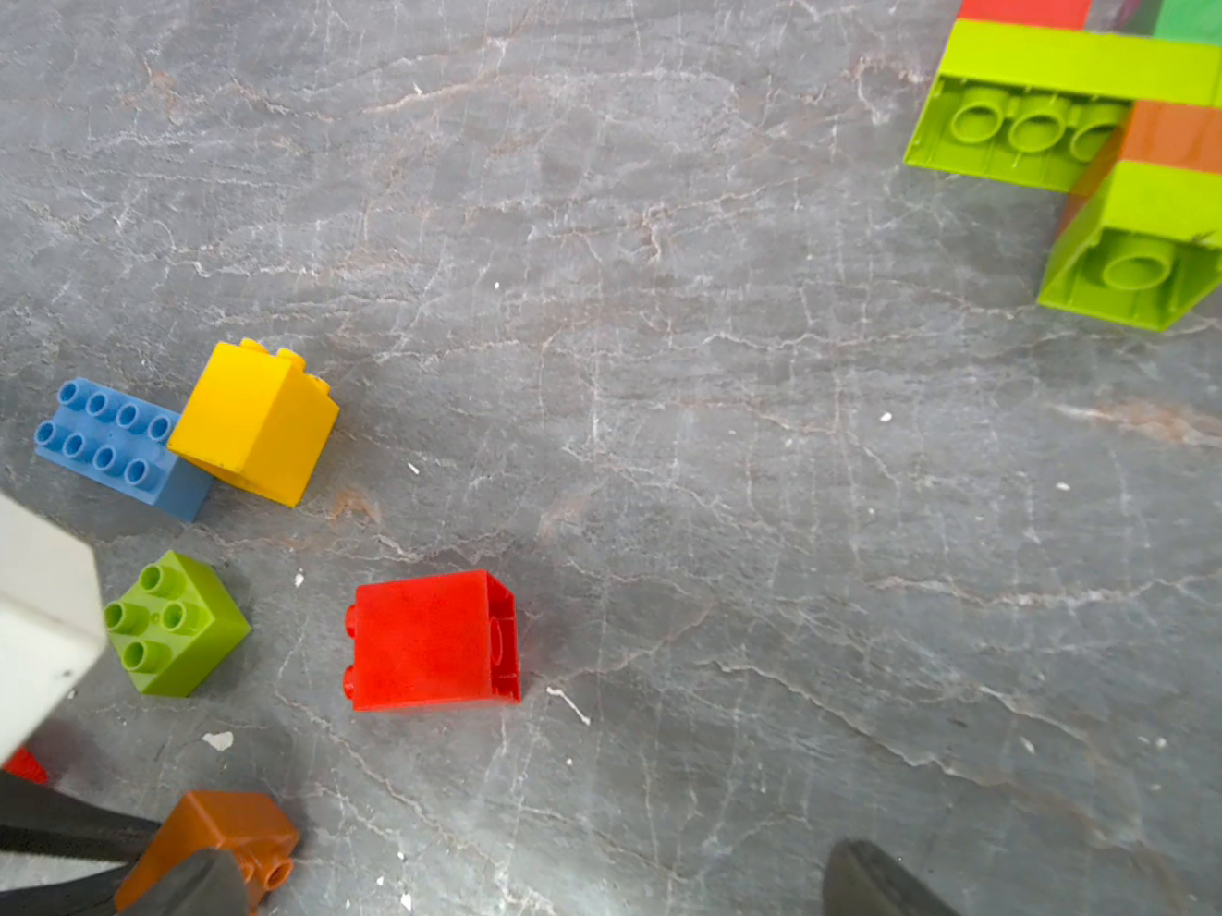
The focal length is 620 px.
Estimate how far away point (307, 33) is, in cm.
29.7
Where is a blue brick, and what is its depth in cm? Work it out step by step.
Location: (103, 434)
Opposite edges: (55, 412), (214, 481)
Size in pixels = √((214 − 55)² + (481 − 412)²) = 173 px
Physical size ≈ 6.9 cm
Depth = focal length × physical size ÷ size in pixels = 620 × 6.9 ÷ 173 = 24.7 cm
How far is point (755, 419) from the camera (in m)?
0.19
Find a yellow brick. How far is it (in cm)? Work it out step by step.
Location: (258, 419)
Opposite edges: (229, 482), (287, 350)
Size in pixels = √((287 − 229)² + (482 − 350)²) = 144 px
Physical size ≈ 4.4 cm
Depth = focal length × physical size ÷ size in pixels = 620 × 4.4 ÷ 144 = 18.9 cm
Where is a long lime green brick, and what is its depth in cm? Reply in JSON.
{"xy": [1034, 91], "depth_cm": 18.1}
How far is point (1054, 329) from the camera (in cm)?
18.2
